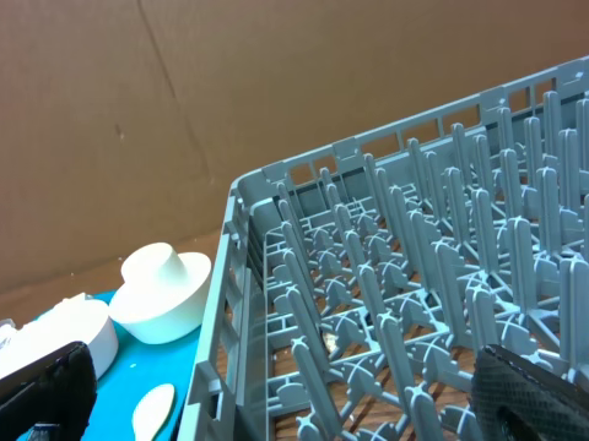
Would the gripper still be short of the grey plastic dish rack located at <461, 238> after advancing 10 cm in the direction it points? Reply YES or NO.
YES
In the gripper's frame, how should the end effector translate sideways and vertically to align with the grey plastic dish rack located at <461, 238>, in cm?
17.0 cm right, 10.4 cm down
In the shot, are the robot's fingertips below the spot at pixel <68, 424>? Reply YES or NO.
NO
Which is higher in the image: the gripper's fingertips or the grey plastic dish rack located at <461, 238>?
the grey plastic dish rack located at <461, 238>
